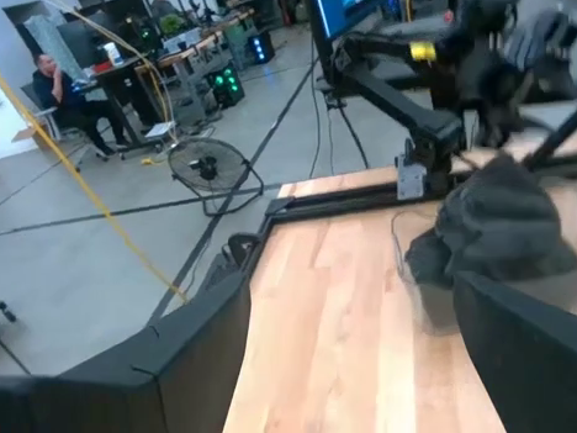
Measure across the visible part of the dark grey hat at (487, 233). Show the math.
Real span: about 19.0 cm
Edges: (410, 268), (554, 204)
Span in the image = sqrt((554 - 410)^2 + (268 - 204)^2) = 158 px
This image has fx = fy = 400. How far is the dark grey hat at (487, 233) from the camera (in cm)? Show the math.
Depth = focal length * real span / span in the image = 400 * 19.0 / 158 = 48.1 cm
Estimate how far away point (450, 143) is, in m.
0.72
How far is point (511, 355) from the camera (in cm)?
7.9
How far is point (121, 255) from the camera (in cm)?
289.7
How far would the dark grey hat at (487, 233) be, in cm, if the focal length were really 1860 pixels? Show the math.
Depth = focal length * real span / span in the image = 1860 * 19.0 / 158 = 223.7 cm
